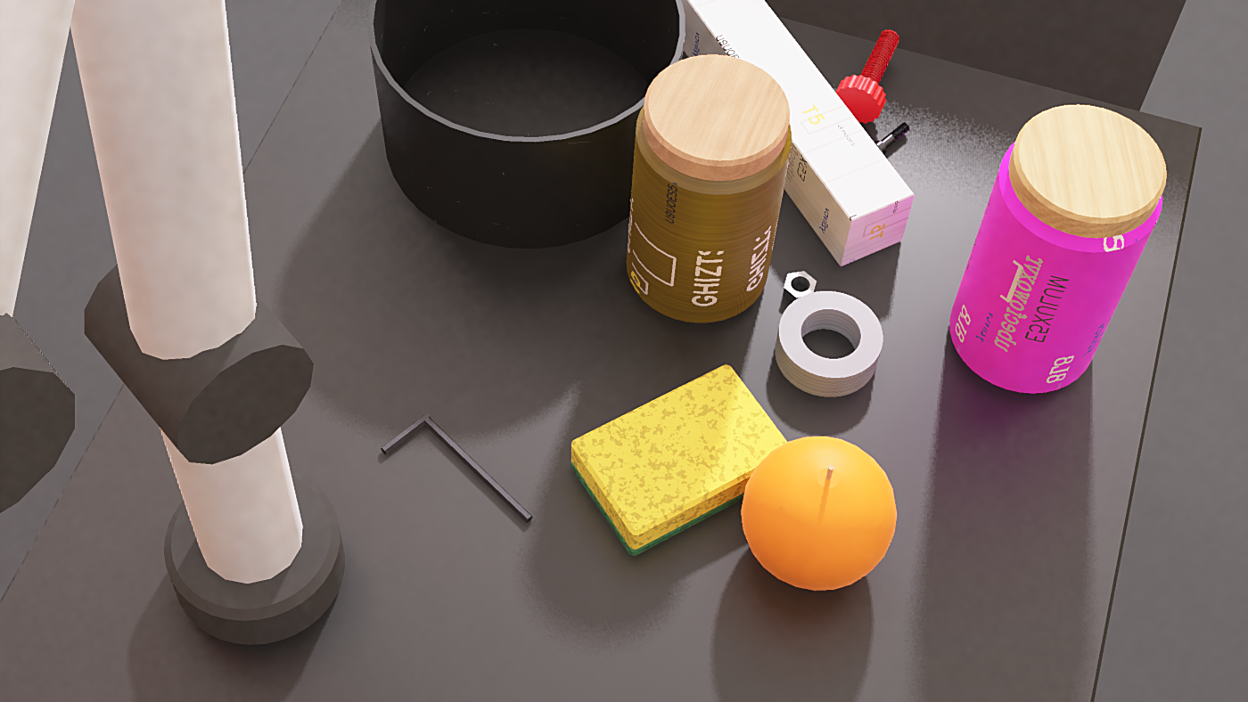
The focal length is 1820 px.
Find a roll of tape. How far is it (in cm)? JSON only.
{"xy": [836, 319], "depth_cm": 97.7}
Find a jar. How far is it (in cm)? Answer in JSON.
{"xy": [707, 187], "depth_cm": 88.5}
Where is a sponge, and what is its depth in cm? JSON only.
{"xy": [675, 459], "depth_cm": 90.9}
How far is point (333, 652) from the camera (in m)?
0.871
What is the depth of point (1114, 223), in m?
0.845
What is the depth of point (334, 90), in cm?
106.5
